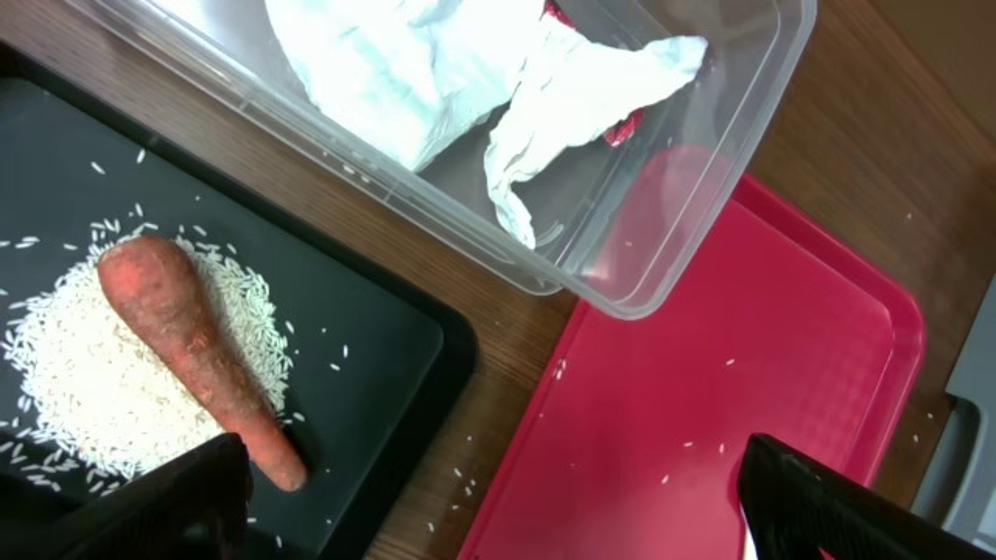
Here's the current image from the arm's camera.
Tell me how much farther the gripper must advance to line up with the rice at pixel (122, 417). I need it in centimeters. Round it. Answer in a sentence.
Looking down the gripper's axis, the fingertips are behind the rice at pixel (122, 417) by 12 cm.
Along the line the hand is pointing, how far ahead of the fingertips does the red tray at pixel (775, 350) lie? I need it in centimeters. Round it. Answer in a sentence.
Along where the gripper points, the separation between its tips and the red tray at pixel (775, 350) is 24 cm.
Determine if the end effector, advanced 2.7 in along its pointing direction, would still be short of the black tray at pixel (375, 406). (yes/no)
yes
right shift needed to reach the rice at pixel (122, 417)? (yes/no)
no
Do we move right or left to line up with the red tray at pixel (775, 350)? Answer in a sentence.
From the hand's current position, the red tray at pixel (775, 350) is to the right.
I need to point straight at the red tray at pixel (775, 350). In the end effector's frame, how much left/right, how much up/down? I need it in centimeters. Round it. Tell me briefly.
Move 21 cm to the right and 14 cm down.
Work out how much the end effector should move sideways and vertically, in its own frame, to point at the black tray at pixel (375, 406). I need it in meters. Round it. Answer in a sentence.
Move the gripper 0.07 m to the left and 0.12 m down.
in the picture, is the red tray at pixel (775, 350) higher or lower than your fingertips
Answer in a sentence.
The red tray at pixel (775, 350) is higher in the picture.
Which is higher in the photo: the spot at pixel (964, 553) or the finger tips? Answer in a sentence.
The finger tips are higher in the photo.
